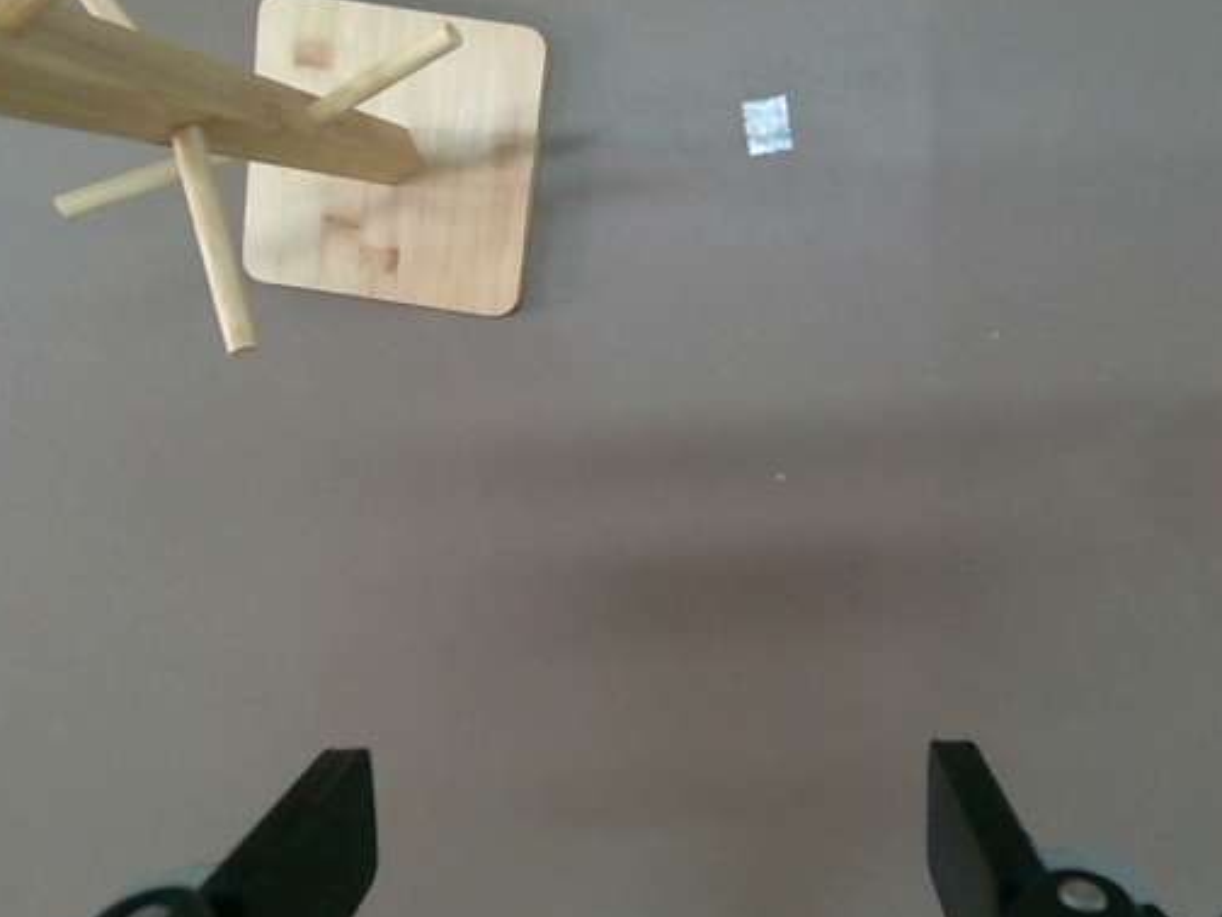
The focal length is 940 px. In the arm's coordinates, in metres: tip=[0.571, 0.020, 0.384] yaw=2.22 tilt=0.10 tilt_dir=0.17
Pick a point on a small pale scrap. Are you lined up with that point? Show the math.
Small pale scrap: pixel (769, 124)
Where the gripper would land: (730, 398)
Gap right in the image ≈ 0.025 m
Gap up in the image ≈ 0.153 m
Image right, in the arm's axes = (cos(yaw), sin(yaw)) = (cos(2.22), sin(2.22)) = (-0.605, 0.797)
Image up, in the arm's axes = (-sin(yaw), cos(yaw)) = (-0.797, -0.605)
Move = gap right × image right + gap up × image up = 0.025 × (-0.605, 0.797) + 0.153 × (-0.797, -0.605) = (-0.137, -0.073) m
Goal = tip + move = (0.571, 0.020) + (-0.137, -0.073) = (0.434, -0.053) m
Distance to move = √((-0.137)² + (-0.073)²) = 0.155 m
Lined up (within 0.02 m)? 0.155 ≥ 0.02, so no
